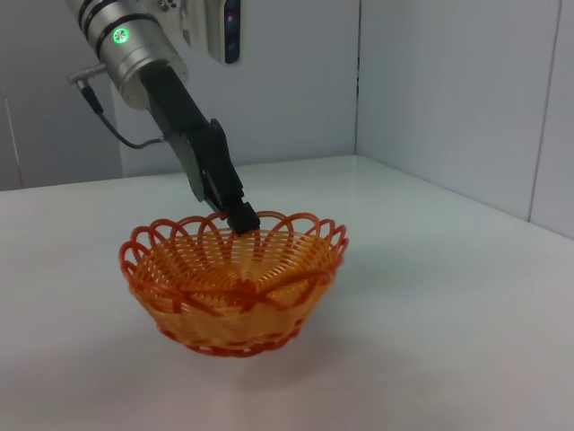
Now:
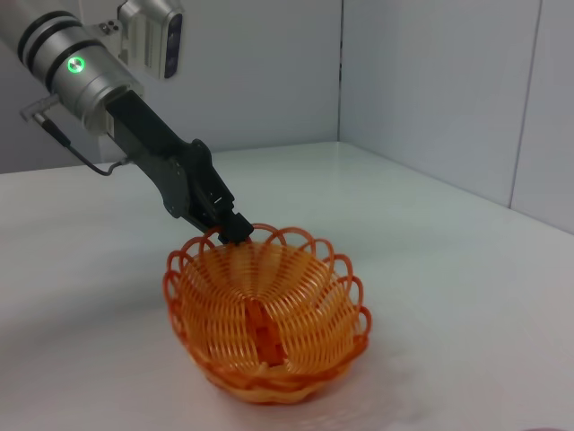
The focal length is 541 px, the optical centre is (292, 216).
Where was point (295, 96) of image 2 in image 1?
[311, 110]
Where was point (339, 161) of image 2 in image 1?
[356, 174]
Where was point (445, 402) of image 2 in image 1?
[469, 418]
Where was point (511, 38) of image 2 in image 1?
[528, 52]
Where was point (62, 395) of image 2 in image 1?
[92, 409]
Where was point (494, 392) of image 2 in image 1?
[518, 408]
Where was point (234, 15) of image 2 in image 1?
[252, 32]
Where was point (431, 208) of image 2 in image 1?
[450, 222]
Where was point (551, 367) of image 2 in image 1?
out of view
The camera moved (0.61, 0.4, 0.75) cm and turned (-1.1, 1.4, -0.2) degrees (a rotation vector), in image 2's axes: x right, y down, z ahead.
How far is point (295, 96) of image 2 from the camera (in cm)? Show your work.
In image 1: (311, 110)
Lens distortion: small
Without the rotation = (311, 110) rotated by (1.1, -1.4, 0.2) degrees = (298, 99)
Shift in x = 298 - 295 = 3 px, too small to triangulate
Depth by eye: about 90.7 cm
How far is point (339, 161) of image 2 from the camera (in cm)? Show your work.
In image 1: (356, 174)
Lens distortion: small
Without the rotation = (356, 174) rotated by (1.1, -1.4, 0.2) degrees = (343, 164)
Shift in x = 343 - 339 = 4 px, too small to triangulate
Depth by eye: about 82.6 cm
